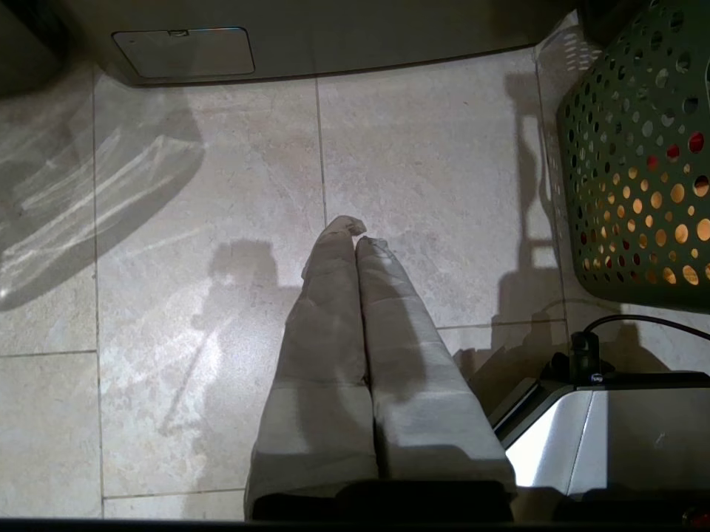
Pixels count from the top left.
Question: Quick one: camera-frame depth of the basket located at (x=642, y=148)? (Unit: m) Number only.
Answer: 0.531

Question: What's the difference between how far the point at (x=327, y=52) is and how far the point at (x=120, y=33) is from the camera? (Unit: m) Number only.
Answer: 0.098

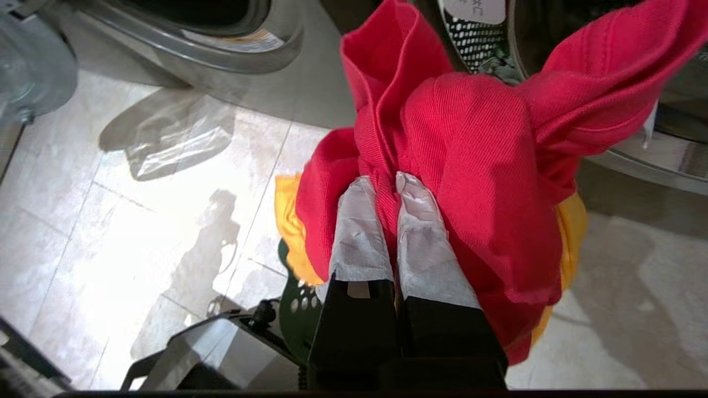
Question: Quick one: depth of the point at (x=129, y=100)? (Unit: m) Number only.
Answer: 1.191

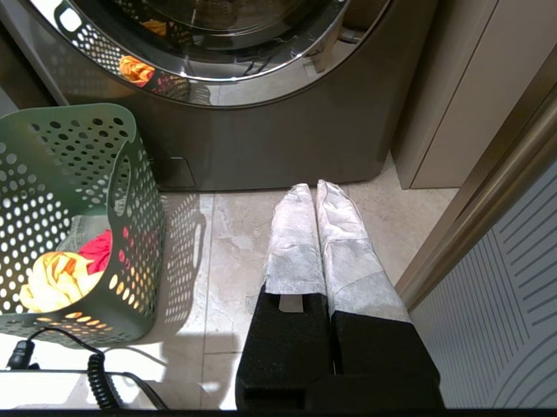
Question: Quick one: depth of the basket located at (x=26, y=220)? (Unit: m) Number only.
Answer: 0.736

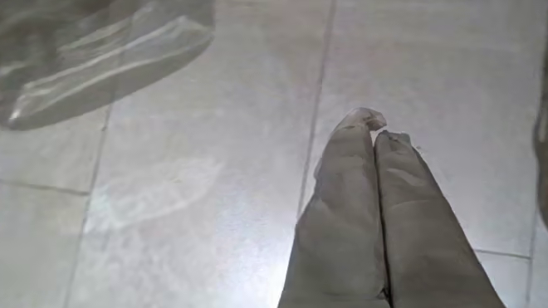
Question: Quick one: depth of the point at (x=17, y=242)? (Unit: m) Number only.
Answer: 0.882

